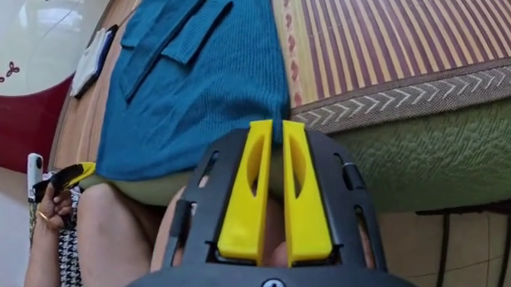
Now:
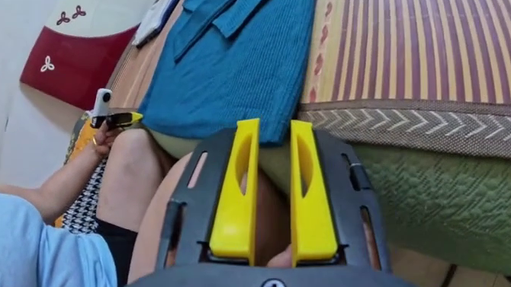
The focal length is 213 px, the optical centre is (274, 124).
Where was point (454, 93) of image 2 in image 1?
[423, 67]
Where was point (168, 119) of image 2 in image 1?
[135, 162]
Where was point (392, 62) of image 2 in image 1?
[364, 54]
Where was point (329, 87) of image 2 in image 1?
[313, 88]
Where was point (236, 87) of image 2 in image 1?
[210, 111]
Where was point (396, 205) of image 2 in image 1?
[403, 172]
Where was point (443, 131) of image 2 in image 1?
[425, 98]
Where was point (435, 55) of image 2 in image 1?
[399, 41]
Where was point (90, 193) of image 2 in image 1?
[67, 265]
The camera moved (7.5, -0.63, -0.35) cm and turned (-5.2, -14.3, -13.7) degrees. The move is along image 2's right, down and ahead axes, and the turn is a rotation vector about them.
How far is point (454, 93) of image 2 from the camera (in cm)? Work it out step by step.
Same point in image 1: (423, 67)
Lens distortion: too large to triangulate
Depth by eye ≈ 18.4 cm
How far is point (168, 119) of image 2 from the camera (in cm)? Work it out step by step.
Same point in image 1: (135, 162)
Lens distortion: too large to triangulate
Depth by eye ≈ 69.7 cm
